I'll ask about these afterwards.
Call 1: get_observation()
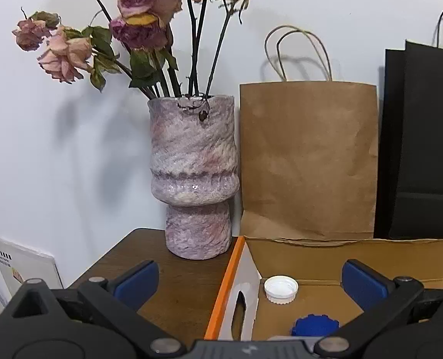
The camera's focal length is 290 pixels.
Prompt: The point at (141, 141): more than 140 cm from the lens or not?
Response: No.

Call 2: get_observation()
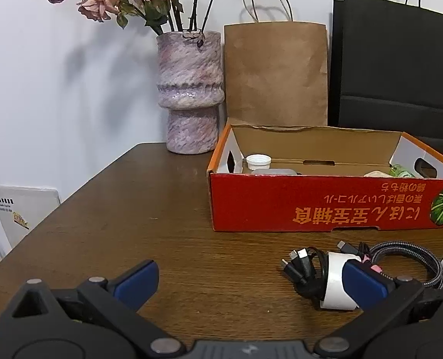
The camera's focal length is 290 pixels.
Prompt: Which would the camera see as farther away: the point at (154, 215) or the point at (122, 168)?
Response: point at (122, 168)

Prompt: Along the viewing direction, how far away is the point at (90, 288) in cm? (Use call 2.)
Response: 8.8

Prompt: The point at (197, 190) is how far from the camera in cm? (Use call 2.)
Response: 42.4

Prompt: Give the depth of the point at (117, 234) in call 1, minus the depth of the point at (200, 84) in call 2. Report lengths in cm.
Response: 10.6

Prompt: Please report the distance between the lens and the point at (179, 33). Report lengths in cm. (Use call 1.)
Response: 46.4

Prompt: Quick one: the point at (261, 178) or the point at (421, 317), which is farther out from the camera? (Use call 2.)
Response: point at (261, 178)

